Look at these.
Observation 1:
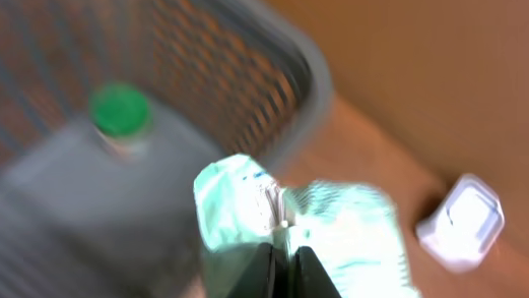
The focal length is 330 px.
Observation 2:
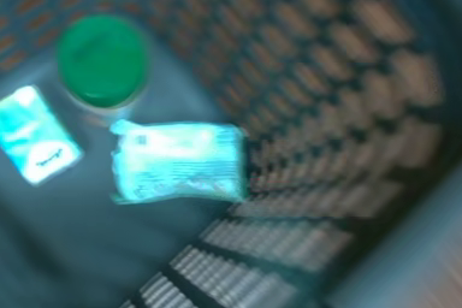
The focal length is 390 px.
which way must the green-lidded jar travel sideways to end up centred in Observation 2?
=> Right
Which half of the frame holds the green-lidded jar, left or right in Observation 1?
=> Left
